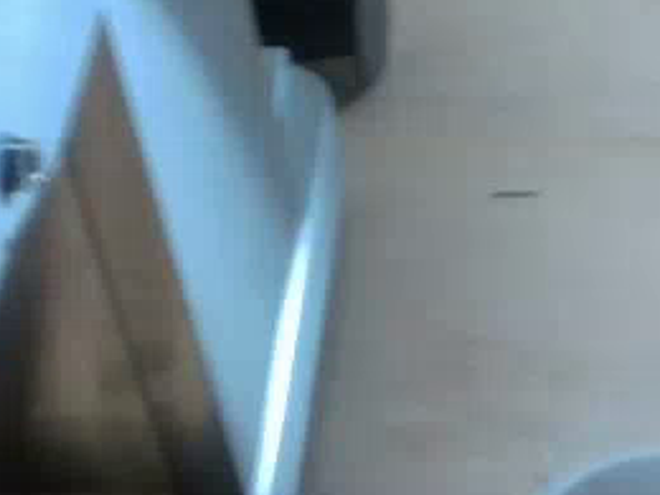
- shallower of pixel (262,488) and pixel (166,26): Pixel (166,26)
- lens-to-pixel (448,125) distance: 59.3cm
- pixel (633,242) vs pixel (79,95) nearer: Pixel (79,95)
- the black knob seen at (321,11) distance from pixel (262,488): 22.3cm
